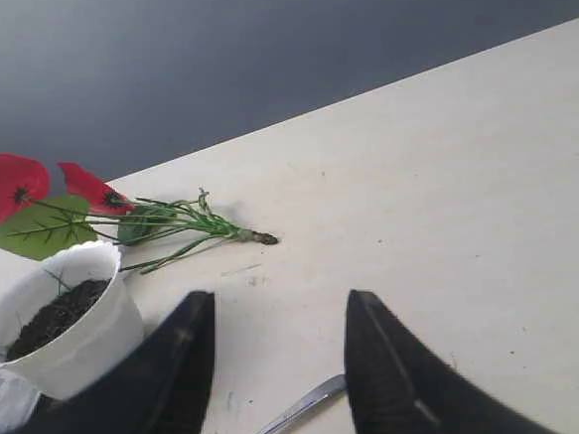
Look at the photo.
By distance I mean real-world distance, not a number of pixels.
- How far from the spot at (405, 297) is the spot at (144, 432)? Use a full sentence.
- Going straight from the spot at (144, 432) to the spot at (405, 297) covers 31.6 centimeters.
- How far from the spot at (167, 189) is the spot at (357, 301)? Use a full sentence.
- Going straight from the spot at (357, 301) to the spot at (167, 189) covers 59.3 centimeters.
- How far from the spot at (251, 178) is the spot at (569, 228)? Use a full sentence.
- Going straight from the spot at (569, 228) to the spot at (251, 178) covers 35.5 centimeters.
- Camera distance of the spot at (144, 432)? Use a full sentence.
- Seen from the camera, the spot at (144, 432) lies at a depth of 6.4 centimeters.
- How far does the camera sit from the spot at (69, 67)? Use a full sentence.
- The spot at (69, 67) lies at roughly 96.4 centimeters from the camera.
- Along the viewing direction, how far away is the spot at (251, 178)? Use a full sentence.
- The estimated depth of the spot at (251, 178) from the camera is 60.5 centimeters.
